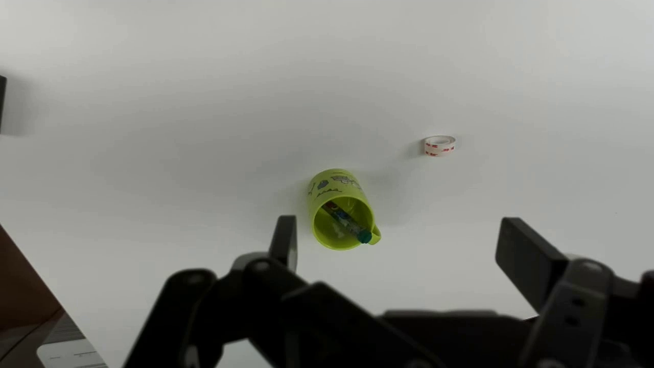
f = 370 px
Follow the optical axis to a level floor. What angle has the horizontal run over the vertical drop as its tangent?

25 deg

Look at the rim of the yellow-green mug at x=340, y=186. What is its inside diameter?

8.0 centimetres

